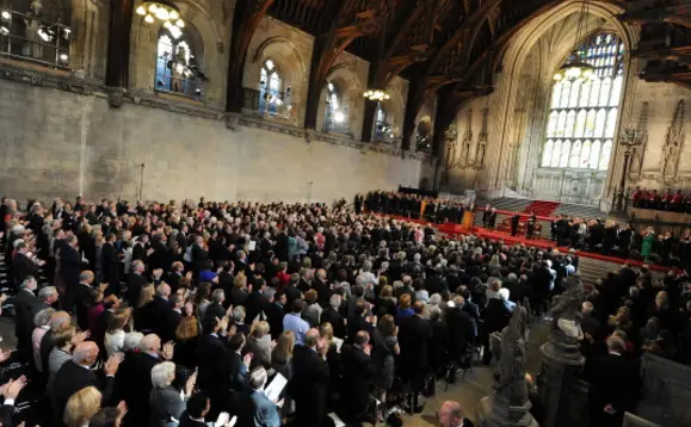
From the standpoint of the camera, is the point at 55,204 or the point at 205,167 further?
the point at 205,167

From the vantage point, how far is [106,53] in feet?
45.6

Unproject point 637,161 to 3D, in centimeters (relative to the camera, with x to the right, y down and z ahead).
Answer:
(1549, -274, 2155)

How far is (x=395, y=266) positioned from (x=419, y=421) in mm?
4635

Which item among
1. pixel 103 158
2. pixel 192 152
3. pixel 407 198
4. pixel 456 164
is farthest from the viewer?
pixel 456 164

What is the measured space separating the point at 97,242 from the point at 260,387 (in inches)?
251

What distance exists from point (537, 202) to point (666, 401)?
74.2 ft

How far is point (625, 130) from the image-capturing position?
2138 cm

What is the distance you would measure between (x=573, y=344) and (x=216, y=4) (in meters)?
18.1

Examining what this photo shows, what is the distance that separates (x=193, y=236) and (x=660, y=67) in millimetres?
20357

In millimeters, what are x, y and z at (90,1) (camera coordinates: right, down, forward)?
(-8700, -7206, 13383)

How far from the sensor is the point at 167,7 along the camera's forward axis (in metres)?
12.2

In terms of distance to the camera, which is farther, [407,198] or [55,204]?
[407,198]

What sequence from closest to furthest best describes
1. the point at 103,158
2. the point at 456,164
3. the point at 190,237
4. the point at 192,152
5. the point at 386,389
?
the point at 386,389
the point at 190,237
the point at 103,158
the point at 192,152
the point at 456,164

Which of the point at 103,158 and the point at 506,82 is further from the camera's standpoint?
the point at 506,82

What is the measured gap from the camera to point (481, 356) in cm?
779

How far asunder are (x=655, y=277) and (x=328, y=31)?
58.9 ft

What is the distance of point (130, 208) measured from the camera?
14.5 m

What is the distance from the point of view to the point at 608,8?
2176 centimetres

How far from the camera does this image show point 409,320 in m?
5.56

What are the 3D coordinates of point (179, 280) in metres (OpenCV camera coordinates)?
(-2.69, 1.10, 6.35)

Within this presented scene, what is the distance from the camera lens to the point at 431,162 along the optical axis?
30469mm

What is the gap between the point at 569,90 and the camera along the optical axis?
2679cm
